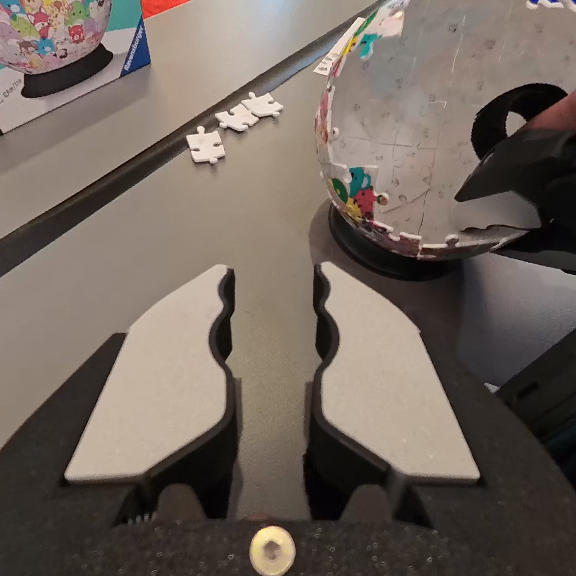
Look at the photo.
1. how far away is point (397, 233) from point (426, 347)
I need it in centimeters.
9.7
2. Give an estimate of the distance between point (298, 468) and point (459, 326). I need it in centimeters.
11.9
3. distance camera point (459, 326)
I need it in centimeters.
20.9
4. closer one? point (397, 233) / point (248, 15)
point (397, 233)
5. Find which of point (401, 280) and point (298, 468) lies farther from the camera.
point (401, 280)
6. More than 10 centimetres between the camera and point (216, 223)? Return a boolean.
True
